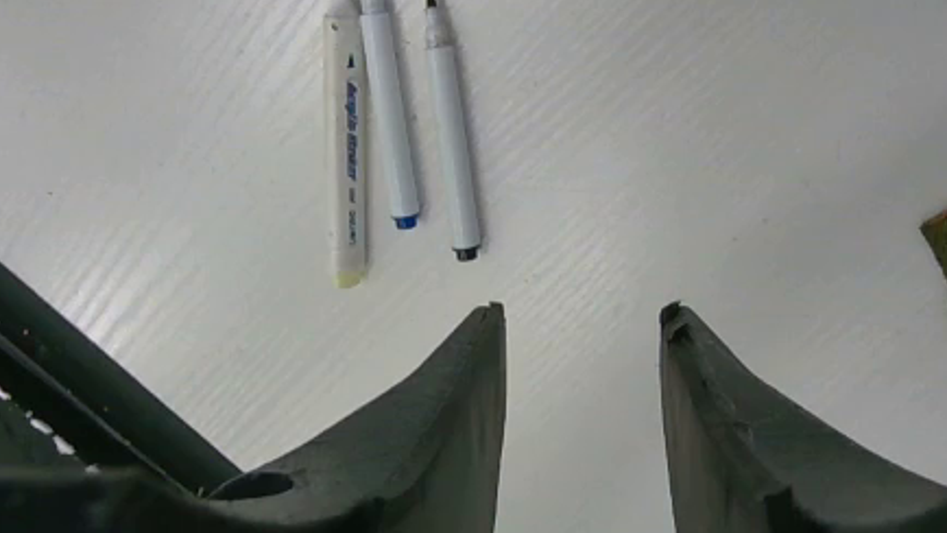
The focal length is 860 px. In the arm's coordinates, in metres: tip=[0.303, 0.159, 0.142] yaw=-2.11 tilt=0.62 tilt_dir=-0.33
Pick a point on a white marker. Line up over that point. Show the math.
White marker: pixel (454, 154)
Where the gripper would land: (644, 158)
Offset right in the image ~ -0.061 m
Offset up in the image ~ 0.001 m
Image right, in the arm's axes = (cos(yaw), sin(yaw)) = (cos(-2.11), sin(-2.11)) = (-0.513, -0.858)
Image up, in the arm's axes = (-sin(yaw), cos(yaw)) = (0.858, -0.513)
Move = offset right * image right + offset up * image up = -0.061 * (-0.513, -0.858) + 0.001 * (0.858, -0.513) = (0.032, 0.052) m
New position = tip + move = (0.303, 0.159) + (0.032, 0.052) = (0.335, 0.211) m
Distance to move = sqrt(0.032**2 + 0.052**2) = 0.061 m
Lined up to begin with (within 0.02 m)? 0.061 >= 0.02, so no
